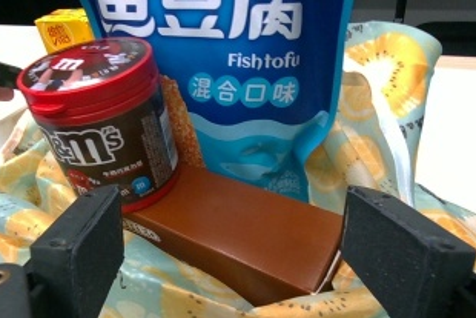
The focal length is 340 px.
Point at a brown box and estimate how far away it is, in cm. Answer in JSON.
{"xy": [246, 231], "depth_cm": 16.4}
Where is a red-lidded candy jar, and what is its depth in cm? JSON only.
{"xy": [99, 115], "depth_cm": 14.4}
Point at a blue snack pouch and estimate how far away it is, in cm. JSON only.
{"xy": [238, 76], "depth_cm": 17.2}
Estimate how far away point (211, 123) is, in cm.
19.2
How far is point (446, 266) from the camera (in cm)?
6.6
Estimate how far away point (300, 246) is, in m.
0.154
